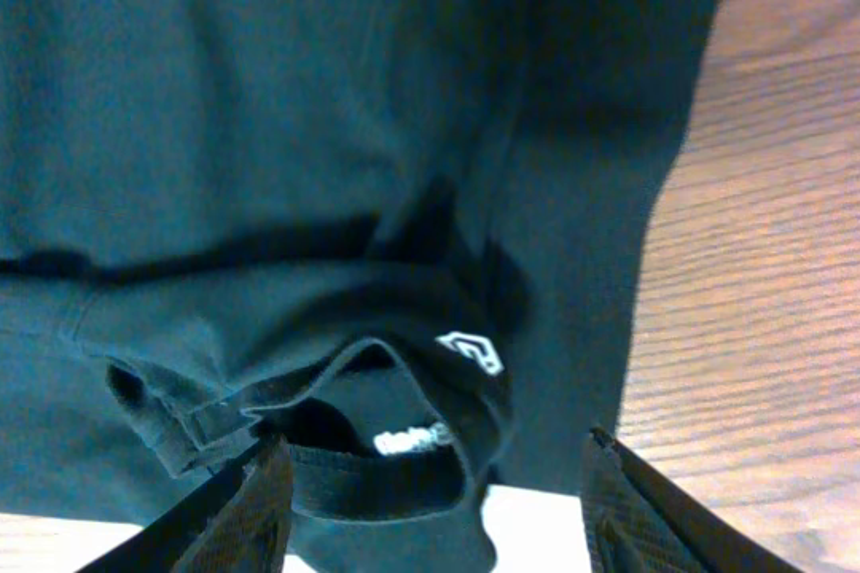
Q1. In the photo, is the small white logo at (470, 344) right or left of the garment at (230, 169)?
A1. right

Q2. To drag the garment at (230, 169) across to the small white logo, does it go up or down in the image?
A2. down

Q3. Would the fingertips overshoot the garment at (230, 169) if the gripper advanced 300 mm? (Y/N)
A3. Y

